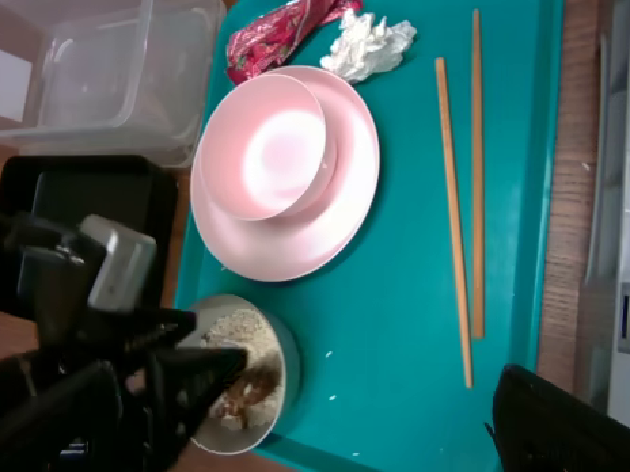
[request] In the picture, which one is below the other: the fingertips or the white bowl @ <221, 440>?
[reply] In the picture, the white bowl @ <221, 440> is below the fingertips.
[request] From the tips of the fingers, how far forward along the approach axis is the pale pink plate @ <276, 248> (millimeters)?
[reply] Roughly 260 millimeters.
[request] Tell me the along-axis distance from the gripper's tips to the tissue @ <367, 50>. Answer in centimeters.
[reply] The tissue @ <367, 50>: 29.6 centimeters.
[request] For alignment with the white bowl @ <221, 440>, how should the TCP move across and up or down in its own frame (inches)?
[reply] The sideways and vertical offset from the gripper's axis to the white bowl @ <221, 440> is 2.6 inches to the left and 8.9 inches down.
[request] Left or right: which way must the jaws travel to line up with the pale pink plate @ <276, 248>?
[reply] That's left.
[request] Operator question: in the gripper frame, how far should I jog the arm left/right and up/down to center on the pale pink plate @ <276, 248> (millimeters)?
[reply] Shift 25 millimeters to the left and 102 millimeters down.
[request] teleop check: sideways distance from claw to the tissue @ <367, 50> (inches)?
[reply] From here, 1.8 inches to the right.
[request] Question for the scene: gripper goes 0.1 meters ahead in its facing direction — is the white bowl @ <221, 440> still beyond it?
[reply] Yep
